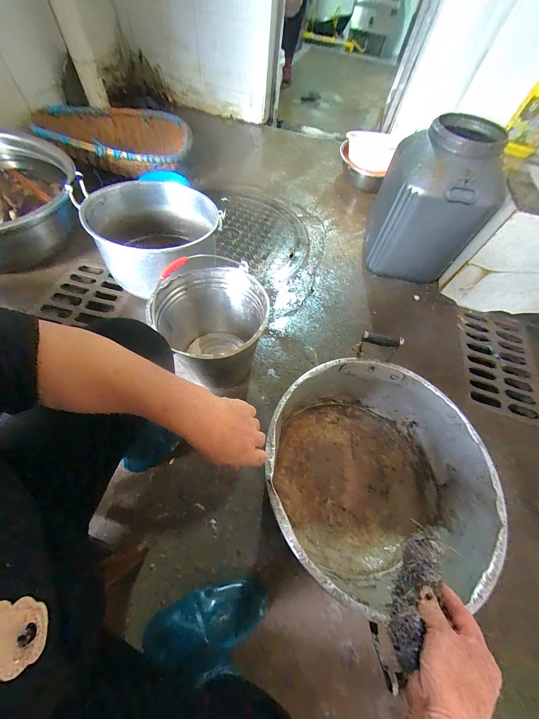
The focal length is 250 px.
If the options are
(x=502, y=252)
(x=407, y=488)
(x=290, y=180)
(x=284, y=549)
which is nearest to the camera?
(x=284, y=549)

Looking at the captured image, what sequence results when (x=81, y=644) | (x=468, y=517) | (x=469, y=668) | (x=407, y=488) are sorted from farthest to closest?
1. (x=407, y=488)
2. (x=468, y=517)
3. (x=81, y=644)
4. (x=469, y=668)

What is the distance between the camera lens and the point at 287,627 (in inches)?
21.54

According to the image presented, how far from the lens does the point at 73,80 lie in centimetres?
124.4

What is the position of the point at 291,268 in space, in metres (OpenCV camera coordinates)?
(0.102, -0.426, 1.170)

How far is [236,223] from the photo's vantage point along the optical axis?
1.29 metres

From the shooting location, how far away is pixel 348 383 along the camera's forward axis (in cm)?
67.3

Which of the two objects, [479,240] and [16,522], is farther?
[479,240]

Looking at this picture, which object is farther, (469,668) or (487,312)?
(487,312)

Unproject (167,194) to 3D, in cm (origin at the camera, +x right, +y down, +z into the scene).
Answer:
(-39.3, -63.2, 96.2)

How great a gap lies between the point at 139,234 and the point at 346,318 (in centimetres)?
91.8

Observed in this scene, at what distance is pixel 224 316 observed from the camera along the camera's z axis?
2.790 feet

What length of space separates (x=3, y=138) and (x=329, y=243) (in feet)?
4.41

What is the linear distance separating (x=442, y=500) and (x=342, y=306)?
72.3cm

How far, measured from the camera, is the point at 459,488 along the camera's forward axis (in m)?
0.54

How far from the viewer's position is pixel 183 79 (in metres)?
1.47

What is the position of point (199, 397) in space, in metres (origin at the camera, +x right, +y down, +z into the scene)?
(-0.078, 0.043, 0.279)

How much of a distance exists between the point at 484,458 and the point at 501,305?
855mm

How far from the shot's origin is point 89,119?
1336mm

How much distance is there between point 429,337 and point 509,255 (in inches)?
14.68

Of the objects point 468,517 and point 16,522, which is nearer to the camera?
point 16,522

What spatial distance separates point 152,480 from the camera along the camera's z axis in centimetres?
67.1

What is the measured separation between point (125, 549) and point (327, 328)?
2.861 feet
